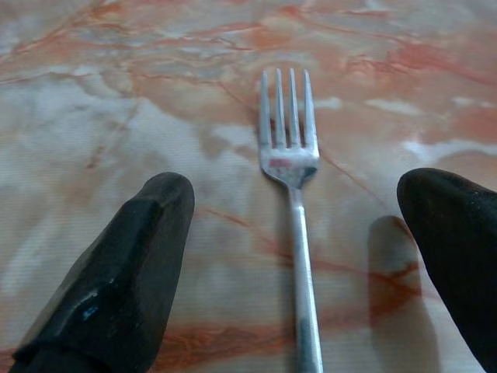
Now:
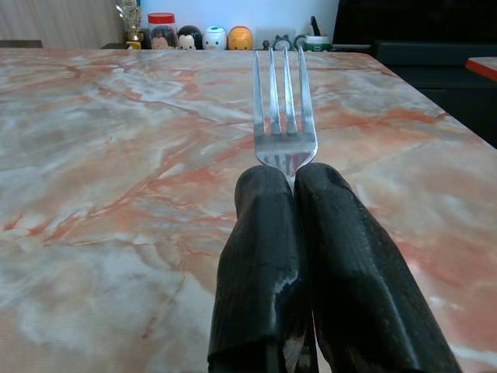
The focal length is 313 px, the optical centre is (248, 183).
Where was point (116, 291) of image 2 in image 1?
[53, 125]
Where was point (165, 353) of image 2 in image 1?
[116, 181]
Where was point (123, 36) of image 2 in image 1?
out of view
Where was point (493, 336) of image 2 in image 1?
out of view
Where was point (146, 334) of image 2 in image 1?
[92, 164]
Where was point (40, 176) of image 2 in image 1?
out of view
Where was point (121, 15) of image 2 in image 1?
out of view
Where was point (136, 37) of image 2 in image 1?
out of view
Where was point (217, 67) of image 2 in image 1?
out of view
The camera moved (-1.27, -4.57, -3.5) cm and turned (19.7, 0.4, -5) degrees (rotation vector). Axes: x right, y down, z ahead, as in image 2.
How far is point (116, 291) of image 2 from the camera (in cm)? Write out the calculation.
Same point in image 1: (53, 125)
Lens distortion: small
Corrected for the turn = (53, 125) rotated by (-19.7, -0.4, 5) degrees = (54, 217)
Parallax in y = 217 - 291 = -74 px
Pixels from centre = 217 - 183 = 34 px
Depth = (focal length * move down - pixels from centre * move ahead) / parallax = (313 * (-4.57) - 34 * (-3.5)) / (-74) = (-1430.41 - (-119)) / (-74) = -1311.41 / (-74) = 17.7 cm
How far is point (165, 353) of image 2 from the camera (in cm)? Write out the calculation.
Same point in image 1: (116, 181)
Lens distortion: small
Corrected for the turn = (116, 181) rotated by (-19.7, -0.4, 5) degrees = (102, 280)
Parallax in y = 280 - 353 = -73 px
Pixels from centre = 280 - 183 = 97 px
Depth = (focal length * move down - pixels from centre * move ahead) / parallax = (313 * (-4.57) - 97 * (-3.5)) / (-73) = (-1430.41 - (-339.5)) / (-73) = -1090.91 / (-73) = 14.9 cm
